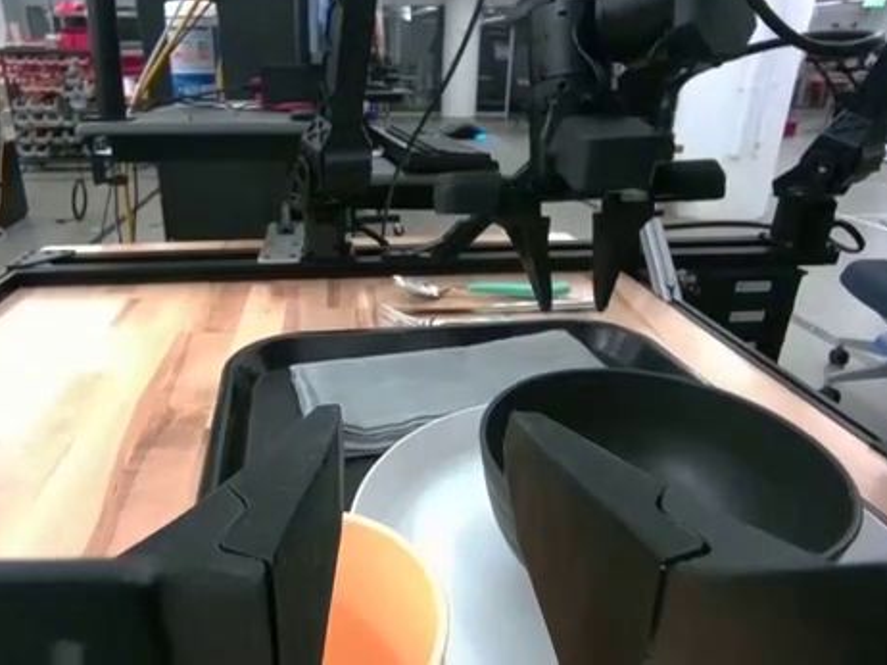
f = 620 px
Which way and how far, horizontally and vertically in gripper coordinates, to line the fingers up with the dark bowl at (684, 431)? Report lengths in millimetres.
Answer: 160 millimetres to the right, then 112 millimetres down
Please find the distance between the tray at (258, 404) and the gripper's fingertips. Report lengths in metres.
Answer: about 0.387 metres
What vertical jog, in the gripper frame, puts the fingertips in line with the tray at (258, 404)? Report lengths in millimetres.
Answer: 167 millimetres down
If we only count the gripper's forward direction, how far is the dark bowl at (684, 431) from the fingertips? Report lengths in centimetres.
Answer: about 19.8 centimetres
